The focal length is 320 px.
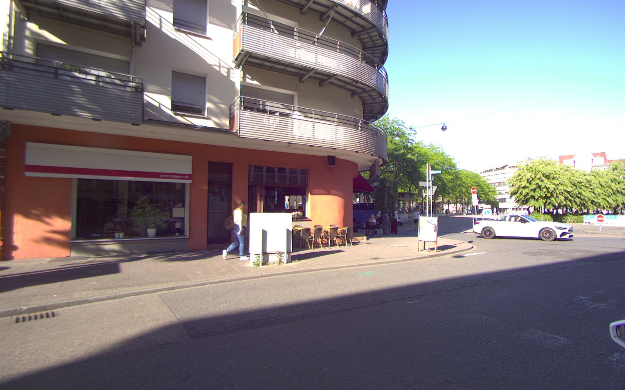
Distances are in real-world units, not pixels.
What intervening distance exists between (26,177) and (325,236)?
9991 millimetres

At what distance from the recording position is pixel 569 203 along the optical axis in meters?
42.3

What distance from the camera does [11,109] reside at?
824cm

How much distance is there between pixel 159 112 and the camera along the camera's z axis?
10.7m

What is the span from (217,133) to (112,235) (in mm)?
5539

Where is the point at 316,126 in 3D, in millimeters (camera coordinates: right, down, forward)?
(59, -2623, 12277)

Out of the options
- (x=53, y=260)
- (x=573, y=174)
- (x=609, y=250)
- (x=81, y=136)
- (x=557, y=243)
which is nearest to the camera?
(x=53, y=260)

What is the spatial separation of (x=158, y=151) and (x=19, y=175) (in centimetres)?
365

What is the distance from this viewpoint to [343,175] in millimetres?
14853

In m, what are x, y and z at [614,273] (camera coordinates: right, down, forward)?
(6.95, 1.70, 7.44)

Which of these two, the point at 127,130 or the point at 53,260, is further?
the point at 127,130

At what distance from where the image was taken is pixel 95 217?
586 inches

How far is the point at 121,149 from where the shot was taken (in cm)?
1016

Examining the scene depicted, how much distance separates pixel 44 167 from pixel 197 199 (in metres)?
4.30

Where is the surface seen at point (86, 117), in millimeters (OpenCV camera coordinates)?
(-6335, -2144, 8901)

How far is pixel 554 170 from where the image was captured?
34674 mm

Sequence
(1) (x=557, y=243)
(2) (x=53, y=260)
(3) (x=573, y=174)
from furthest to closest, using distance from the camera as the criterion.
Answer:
(3) (x=573, y=174)
(1) (x=557, y=243)
(2) (x=53, y=260)

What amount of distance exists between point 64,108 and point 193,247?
5.42 meters

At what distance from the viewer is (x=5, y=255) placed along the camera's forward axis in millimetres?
8818

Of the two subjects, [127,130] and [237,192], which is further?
[237,192]

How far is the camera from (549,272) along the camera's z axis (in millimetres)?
7662

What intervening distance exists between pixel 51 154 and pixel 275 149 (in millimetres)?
7066

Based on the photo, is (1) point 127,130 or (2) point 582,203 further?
(2) point 582,203
